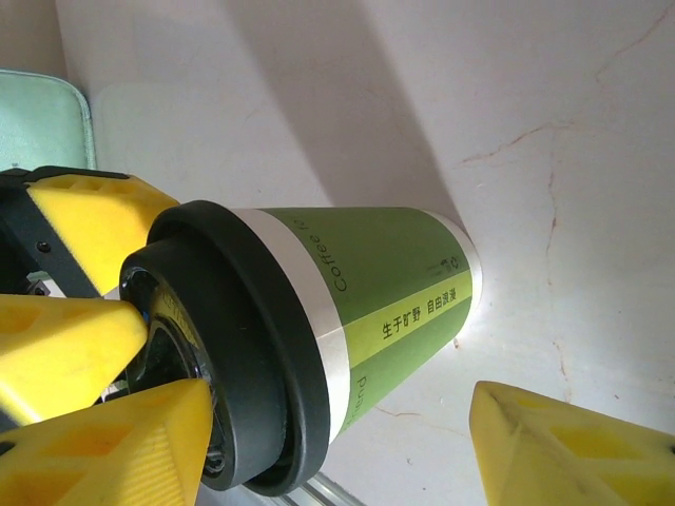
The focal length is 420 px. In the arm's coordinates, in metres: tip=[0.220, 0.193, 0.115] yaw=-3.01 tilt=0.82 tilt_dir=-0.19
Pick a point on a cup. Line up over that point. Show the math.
Cup: at (390, 285)
Where the gripper would land: (528, 296)
Error right in the image ≈ -0.015 m
Error up in the image ≈ 0.016 m
Image right, in the arm's axes = (cos(yaw), sin(yaw)) = (cos(-3.01), sin(-3.01)) = (-0.991, -0.131)
Image up, in the arm's axes = (-sin(yaw), cos(yaw)) = (0.131, -0.991)
Move = error right * image right + error up * image up = -0.015 * (-0.991, -0.131) + 0.016 * (0.131, -0.991) = (0.017, -0.014) m
New position = tip + move = (0.220, 0.193) + (0.017, -0.014) = (0.237, 0.179) m
Distance to move = sqrt(0.017^2 + (-0.014)^2) = 0.022 m
Lined up before the move (within 0.02 m)? 0.022 >= 0.02, so no
